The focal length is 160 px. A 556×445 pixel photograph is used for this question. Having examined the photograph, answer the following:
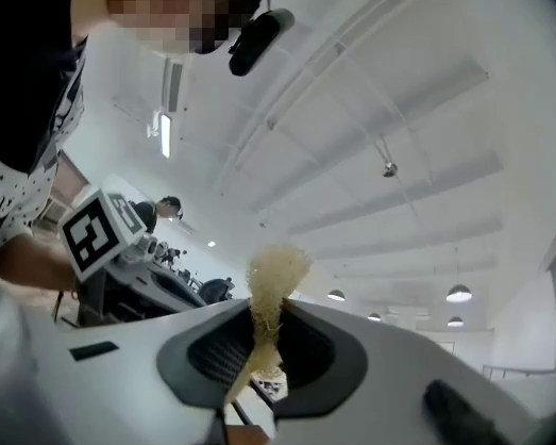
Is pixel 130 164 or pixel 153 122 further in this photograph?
pixel 130 164

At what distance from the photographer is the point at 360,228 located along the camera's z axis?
4.11m

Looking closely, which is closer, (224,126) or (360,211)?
(224,126)

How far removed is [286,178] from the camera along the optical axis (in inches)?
144.02

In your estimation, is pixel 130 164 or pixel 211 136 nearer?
pixel 211 136

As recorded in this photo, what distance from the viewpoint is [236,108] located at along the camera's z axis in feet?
7.80

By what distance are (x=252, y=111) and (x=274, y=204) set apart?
257.3cm

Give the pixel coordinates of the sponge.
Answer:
(270, 284)

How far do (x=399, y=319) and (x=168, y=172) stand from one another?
980.3cm

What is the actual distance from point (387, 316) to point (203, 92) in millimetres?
8908

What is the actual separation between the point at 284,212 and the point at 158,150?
413.9cm

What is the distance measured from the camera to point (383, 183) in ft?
9.41

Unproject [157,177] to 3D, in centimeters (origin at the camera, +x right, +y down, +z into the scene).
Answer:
(-416.3, -158.9, 463.6)

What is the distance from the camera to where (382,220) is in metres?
3.58

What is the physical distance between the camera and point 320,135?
8.230 feet

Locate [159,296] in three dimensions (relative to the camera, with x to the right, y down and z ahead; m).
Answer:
(-0.122, 0.078, 0.134)

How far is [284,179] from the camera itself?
3714 millimetres

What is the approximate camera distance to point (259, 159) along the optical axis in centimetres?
337.2
